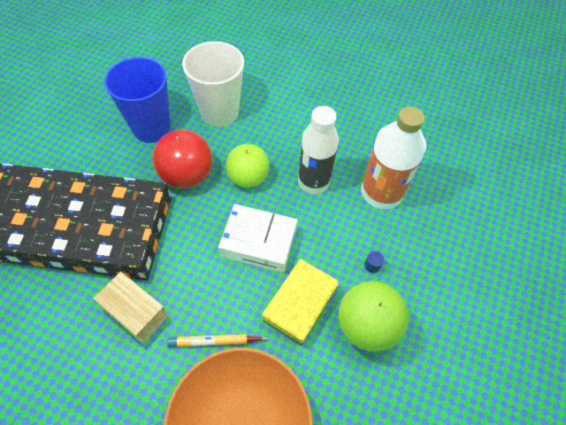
front-most of the cup at <215, 69>, the spot at <1, 249> = the spot at <1, 249>
deeper of the spot at <0, 6> and the block at <132, 306> = the spot at <0, 6>
point-to-point distance the spot at <247, 223>–the cup at <215, 69> = 26.6 cm
3D distance between the bottle at <394, 159> and the block at <132, 306> = 36.5 cm
